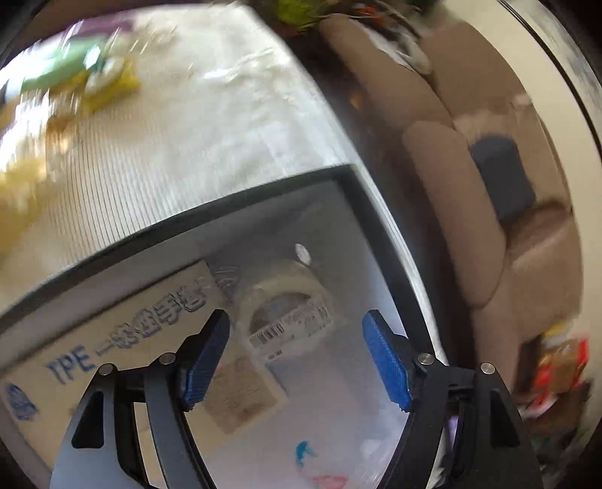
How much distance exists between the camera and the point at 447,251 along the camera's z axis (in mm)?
637

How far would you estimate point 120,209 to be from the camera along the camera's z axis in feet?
0.487

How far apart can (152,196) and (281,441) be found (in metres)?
0.239

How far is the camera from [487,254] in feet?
1.939

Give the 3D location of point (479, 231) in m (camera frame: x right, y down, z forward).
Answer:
(0.605, -0.063, 0.585)

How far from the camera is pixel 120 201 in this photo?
0.149m

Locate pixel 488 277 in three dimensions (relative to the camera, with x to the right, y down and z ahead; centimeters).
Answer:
(65.6, 9.1, 58.6)

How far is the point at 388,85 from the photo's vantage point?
568mm

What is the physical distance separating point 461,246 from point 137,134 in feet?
2.624

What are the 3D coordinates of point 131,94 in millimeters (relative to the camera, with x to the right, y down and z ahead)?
(-181, -172, 164)

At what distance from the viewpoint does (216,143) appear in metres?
0.203

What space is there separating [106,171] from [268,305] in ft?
0.596

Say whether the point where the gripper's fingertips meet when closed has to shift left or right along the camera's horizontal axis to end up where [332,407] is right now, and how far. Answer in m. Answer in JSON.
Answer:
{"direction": "right", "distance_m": 0.034}

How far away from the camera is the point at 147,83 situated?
0.175 metres

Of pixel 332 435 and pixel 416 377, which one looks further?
pixel 332 435

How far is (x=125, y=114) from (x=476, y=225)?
2.862ft

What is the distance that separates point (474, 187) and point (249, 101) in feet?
2.639

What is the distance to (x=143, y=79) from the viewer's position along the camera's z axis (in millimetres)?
173

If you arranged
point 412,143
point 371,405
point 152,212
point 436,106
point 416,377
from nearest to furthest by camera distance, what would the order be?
point 416,377 → point 152,212 → point 371,405 → point 412,143 → point 436,106

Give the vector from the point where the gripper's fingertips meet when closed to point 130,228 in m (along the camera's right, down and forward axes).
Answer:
(-0.131, -0.053, 0.021)

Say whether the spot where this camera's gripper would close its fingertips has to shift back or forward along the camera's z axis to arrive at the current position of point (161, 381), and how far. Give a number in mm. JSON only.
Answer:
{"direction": "back", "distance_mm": 70}

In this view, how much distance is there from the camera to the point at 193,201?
7.12 inches

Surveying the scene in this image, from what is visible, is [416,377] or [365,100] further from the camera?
[365,100]

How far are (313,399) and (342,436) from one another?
0.229ft

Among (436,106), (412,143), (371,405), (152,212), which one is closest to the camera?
(152,212)

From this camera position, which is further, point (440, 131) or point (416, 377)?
point (440, 131)

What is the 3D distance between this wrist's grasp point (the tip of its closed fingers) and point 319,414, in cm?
12.7
